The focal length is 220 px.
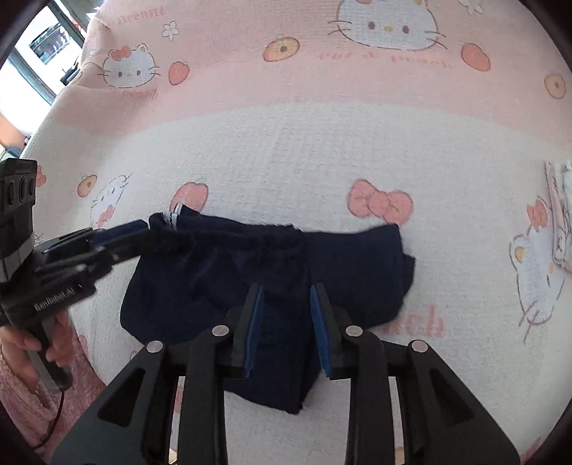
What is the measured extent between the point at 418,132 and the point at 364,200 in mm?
121

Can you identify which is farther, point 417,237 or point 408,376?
point 417,237

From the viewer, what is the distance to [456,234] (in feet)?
0.497

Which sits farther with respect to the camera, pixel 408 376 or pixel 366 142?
pixel 366 142

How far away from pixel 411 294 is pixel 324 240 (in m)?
0.083

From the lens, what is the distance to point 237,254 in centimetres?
18.5

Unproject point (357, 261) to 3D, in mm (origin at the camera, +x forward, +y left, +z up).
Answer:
(161, -55, -17)

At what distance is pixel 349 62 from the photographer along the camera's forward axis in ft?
0.913

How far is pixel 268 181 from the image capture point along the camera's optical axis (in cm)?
23.0

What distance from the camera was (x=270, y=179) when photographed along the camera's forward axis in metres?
0.230

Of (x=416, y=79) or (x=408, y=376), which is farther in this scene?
(x=416, y=79)

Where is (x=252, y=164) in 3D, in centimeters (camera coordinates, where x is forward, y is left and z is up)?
(24.7, 3.8, 8.8)

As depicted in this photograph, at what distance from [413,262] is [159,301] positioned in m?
0.226

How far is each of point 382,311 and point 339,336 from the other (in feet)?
0.260

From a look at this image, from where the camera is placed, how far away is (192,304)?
17.8 cm

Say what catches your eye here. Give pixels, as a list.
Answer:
- bright window (25,68)

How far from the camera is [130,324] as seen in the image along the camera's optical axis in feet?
0.574

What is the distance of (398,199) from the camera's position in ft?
0.592
